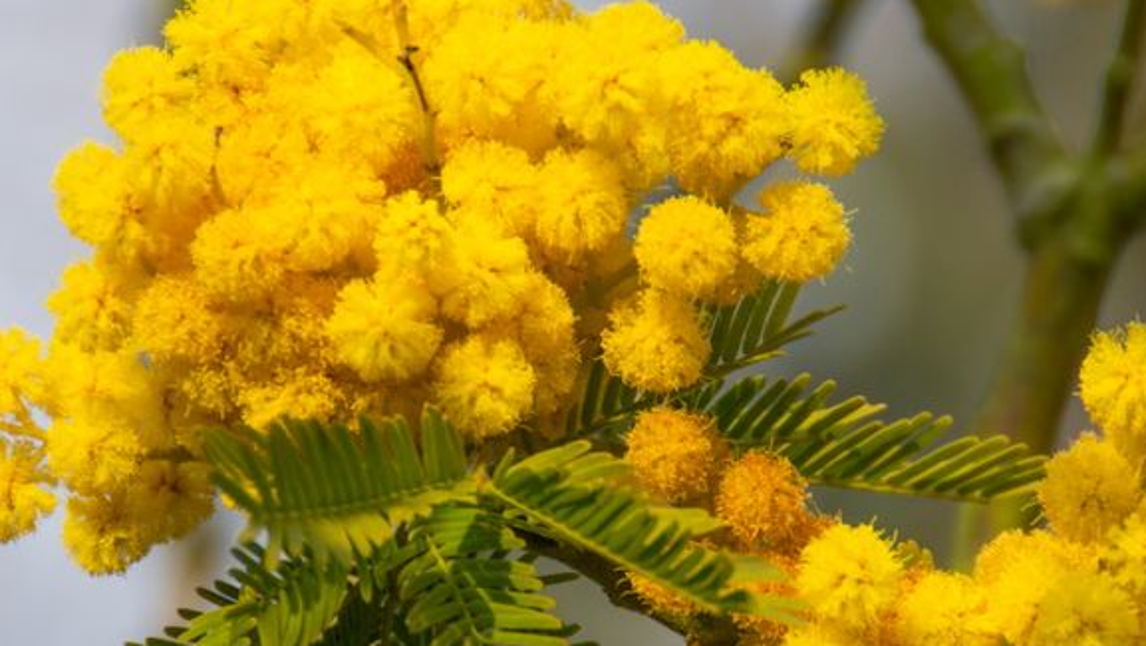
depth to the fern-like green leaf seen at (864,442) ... 10.6 inches
